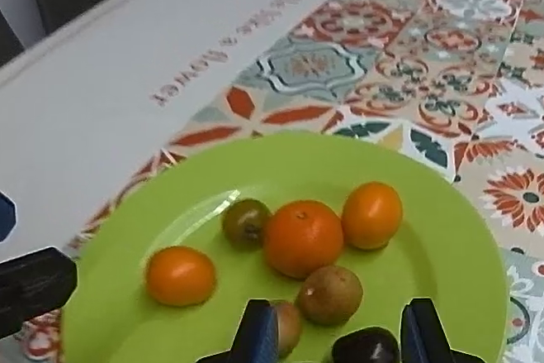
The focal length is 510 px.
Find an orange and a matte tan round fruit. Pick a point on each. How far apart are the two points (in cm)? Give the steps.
Orange: pixel (301, 236), depth ≈ 23.9 cm
Matte tan round fruit: pixel (329, 295), depth ≈ 22.1 cm
Offset across the image ≈ 2.8 cm
Depth offset = 23.9 − 22.1 = 1.8 cm
Straight-line distance = √(offset across the image² + depth offset²) = √(2.8² + 1.8²) = 3.3 cm
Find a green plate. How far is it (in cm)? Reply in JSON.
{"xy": [127, 348], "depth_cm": 21.8}
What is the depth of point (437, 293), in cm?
23.5
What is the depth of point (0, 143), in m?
0.371
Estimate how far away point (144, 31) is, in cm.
50.4
